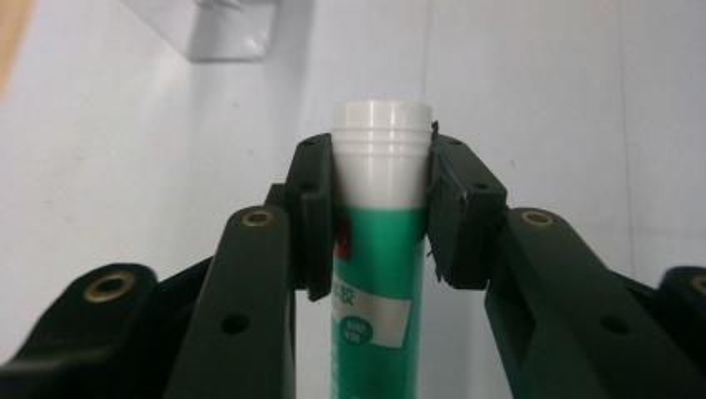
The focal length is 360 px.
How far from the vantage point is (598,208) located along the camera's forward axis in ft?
0.514

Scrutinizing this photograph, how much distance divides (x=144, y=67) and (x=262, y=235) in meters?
0.226

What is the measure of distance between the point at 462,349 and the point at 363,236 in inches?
3.52

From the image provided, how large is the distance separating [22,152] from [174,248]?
14.7 cm

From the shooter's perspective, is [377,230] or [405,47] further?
[405,47]

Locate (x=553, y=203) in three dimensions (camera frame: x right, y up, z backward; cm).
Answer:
(9.0, -0.2, -16.1)

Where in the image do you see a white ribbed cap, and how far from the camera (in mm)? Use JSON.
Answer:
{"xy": [382, 157], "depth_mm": 96}

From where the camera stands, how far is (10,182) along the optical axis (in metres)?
0.240

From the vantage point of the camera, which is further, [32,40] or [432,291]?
[32,40]

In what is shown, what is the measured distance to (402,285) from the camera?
0.101 m

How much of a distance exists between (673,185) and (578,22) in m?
0.091

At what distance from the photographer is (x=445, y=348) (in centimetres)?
15.7

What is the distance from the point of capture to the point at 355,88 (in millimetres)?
199

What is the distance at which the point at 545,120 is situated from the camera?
0.562ft

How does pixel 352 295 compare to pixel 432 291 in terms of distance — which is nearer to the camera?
pixel 352 295

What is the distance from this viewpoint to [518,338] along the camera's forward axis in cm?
7.3

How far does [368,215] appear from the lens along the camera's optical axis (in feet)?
0.323

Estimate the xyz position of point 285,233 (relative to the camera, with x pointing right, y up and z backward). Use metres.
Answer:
(-0.014, -0.007, -0.075)
